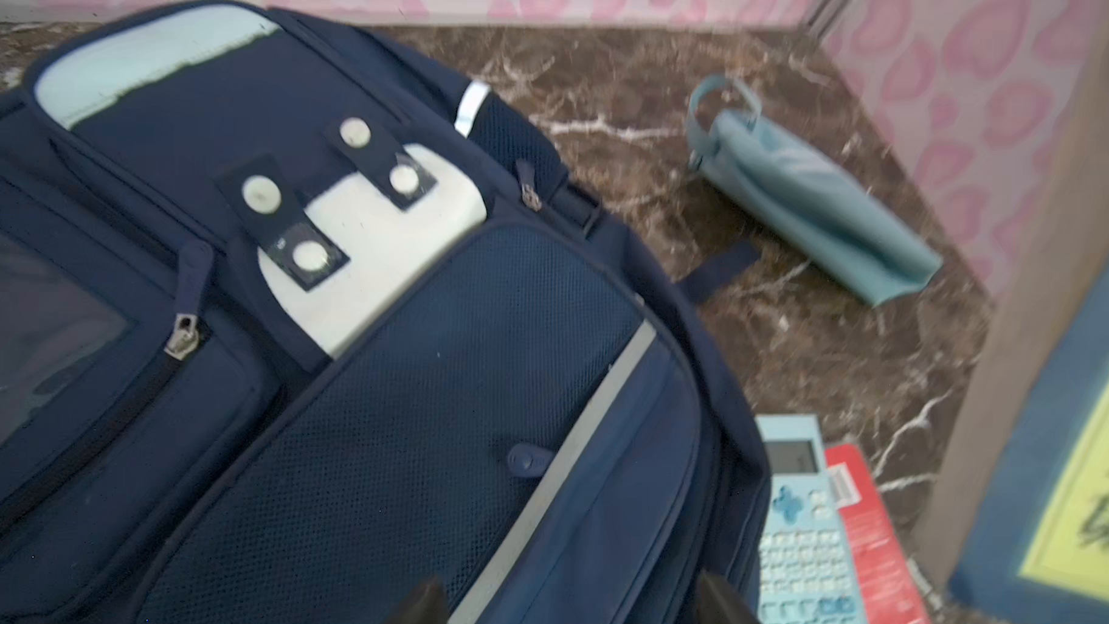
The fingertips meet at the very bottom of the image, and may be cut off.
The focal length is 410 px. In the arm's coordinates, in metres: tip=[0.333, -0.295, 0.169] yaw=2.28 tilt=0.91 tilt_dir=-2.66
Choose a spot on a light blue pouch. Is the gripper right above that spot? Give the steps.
Light blue pouch: pixel (776, 176)
Where the gripper would land: (504, 580)
Gap right in the image ≈ 0.205 m
Gap up in the image ≈ 0.275 m
Image right, in the arm's axes = (cos(yaw), sin(yaw)) = (cos(2.28), sin(2.28)) = (-0.651, 0.759)
Image up, in the arm's axes = (-sin(yaw), cos(yaw)) = (-0.759, -0.651)
Move = gap right × image right + gap up × image up = 0.205 × (-0.651, 0.759) + 0.275 × (-0.759, -0.651) = (-0.342, -0.023) m
Goal = tip + move = (0.333, -0.295) + (-0.342, -0.023) = (-0.009, -0.318) m
Distance to move = √((-0.342)² + (-0.023)²) = 0.343 m
Lined up (within 0.02 m)? 0.343 ≥ 0.02, so no
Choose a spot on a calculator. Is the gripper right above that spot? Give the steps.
Calculator: pixel (812, 617)
Where the gripper would land: (504, 580)
Gap right in the image ≈ 0.209 m
Gap up in the image ≈ -0.025 m
Image right, in the arm's axes = (cos(yaw), sin(yaw)) = (cos(2.28), sin(2.28)) = (-0.651, 0.759)
Image up, in the arm's axes = (-sin(yaw), cos(yaw)) = (-0.759, -0.651)
Move = gap right × image right + gap up × image up = 0.209 × (-0.651, 0.759) + (-0.025) × (-0.759, -0.651) = (-0.117, 0.175) m
Goal = tip + move = (0.333, -0.295) + (-0.117, 0.175) = (0.216, -0.120) m
Distance to move = √((-0.117)² + 0.175²) = 0.211 m
Lined up (within 0.02 m)? 0.211 ≥ 0.02, so no
